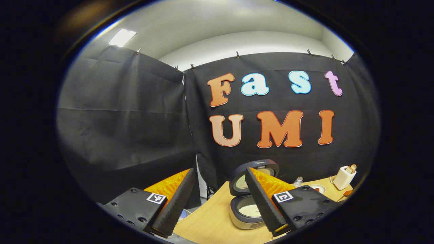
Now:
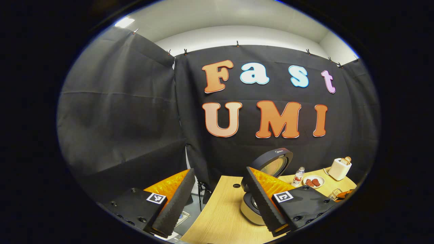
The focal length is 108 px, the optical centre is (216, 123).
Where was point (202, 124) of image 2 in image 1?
[210, 135]
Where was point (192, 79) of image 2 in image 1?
[200, 93]
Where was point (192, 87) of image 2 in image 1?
[200, 101]
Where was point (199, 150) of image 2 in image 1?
[209, 157]
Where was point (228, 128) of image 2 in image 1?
[232, 139]
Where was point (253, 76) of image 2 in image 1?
[253, 87]
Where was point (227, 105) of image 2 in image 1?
[230, 117]
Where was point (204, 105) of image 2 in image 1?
[210, 118]
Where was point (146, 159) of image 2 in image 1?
[158, 163]
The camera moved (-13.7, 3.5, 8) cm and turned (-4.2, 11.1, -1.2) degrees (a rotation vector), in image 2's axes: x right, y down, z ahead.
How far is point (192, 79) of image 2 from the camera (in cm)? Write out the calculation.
Same point in image 1: (200, 93)
Lens distortion: too large to triangulate
Depth by eye ≈ 90.8 cm
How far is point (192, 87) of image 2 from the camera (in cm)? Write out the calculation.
Same point in image 1: (200, 101)
Lens distortion: too large to triangulate
Depth by eye ≈ 93.2 cm
